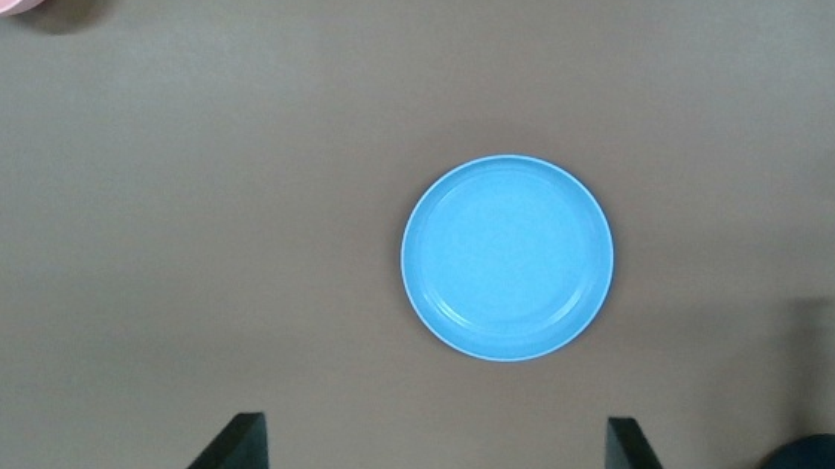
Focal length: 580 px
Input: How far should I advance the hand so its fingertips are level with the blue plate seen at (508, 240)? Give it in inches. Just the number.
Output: 15.4
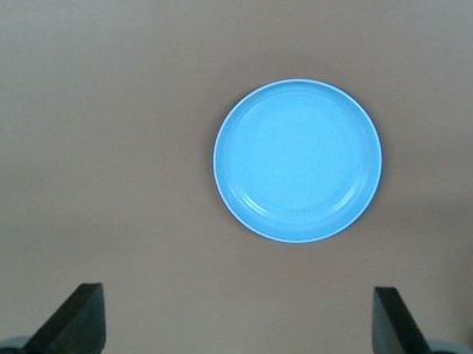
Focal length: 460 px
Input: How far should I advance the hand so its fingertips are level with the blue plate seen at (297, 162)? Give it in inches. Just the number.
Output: 15.5
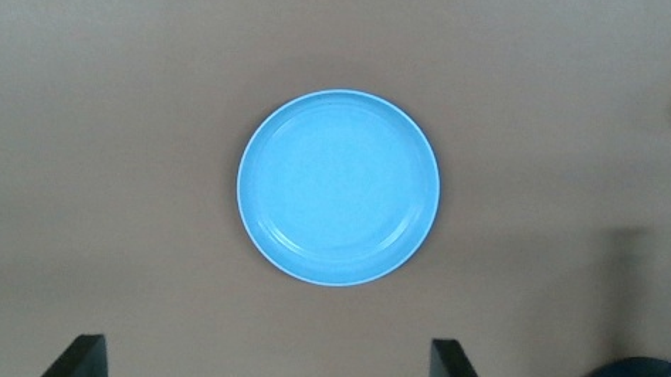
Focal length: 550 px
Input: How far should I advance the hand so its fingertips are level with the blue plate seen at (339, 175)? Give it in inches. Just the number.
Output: 15.4
